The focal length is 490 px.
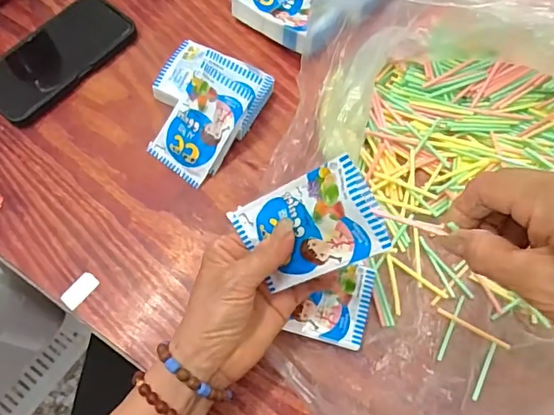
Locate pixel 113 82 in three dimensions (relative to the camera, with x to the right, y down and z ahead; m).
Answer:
(-0.173, -0.132, 0.515)

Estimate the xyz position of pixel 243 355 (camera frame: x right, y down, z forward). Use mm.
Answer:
(-24, 103, 342)

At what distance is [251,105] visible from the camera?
0.464 metres

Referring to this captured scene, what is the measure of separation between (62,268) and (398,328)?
0.302 meters

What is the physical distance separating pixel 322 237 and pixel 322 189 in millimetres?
32

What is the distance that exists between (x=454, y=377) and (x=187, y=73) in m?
0.369

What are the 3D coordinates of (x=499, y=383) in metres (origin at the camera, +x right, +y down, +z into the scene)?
(0.178, 0.141, 0.401)

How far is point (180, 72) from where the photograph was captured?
0.493 m

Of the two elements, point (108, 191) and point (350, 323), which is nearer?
point (350, 323)

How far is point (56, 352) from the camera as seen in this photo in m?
0.987

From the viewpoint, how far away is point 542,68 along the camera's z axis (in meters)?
0.474

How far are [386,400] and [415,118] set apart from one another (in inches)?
10.54

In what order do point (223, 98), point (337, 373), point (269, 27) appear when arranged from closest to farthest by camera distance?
point (337, 373), point (223, 98), point (269, 27)

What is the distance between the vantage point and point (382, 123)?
496 millimetres

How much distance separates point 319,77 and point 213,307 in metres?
0.255

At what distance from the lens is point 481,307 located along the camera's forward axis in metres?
0.434

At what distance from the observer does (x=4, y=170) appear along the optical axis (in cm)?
47.1

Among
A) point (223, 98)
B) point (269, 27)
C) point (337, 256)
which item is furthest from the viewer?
point (269, 27)

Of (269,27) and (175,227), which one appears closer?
(175,227)

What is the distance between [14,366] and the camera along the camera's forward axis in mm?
556

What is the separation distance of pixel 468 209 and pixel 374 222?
55 mm

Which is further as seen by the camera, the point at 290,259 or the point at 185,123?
the point at 185,123

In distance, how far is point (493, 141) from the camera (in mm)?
483
